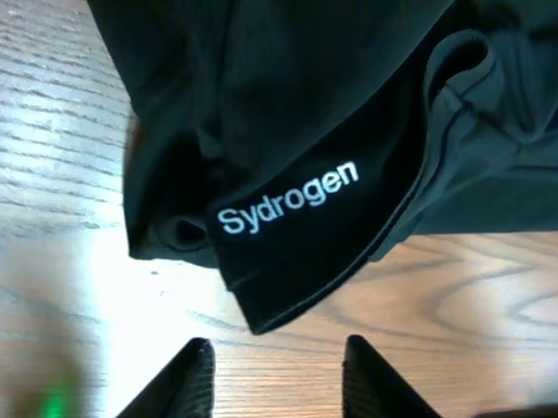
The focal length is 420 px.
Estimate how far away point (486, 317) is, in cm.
34.2
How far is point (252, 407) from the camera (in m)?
0.32
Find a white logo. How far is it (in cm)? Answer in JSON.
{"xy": [237, 220], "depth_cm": 13.8}
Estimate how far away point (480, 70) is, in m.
0.17
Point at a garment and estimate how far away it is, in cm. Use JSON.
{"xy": [372, 111], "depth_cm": 14.9}
